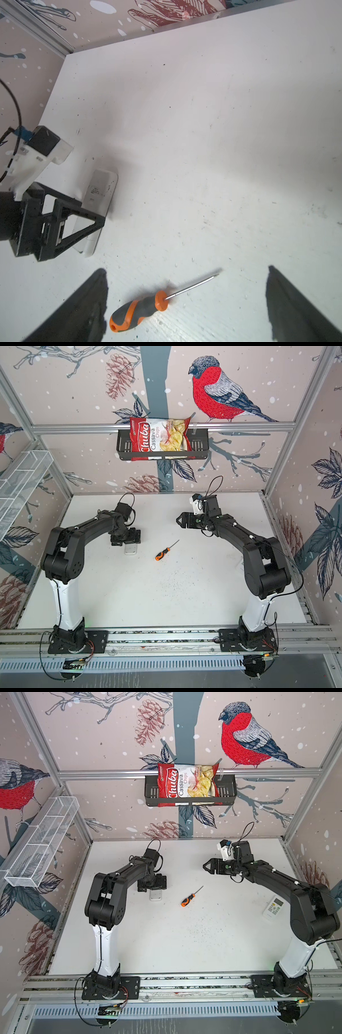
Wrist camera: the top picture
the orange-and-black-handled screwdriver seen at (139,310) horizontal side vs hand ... left
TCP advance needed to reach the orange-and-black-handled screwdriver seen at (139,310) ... 6.7 cm
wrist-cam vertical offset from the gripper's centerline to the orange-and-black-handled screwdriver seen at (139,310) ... down by 15.1 cm
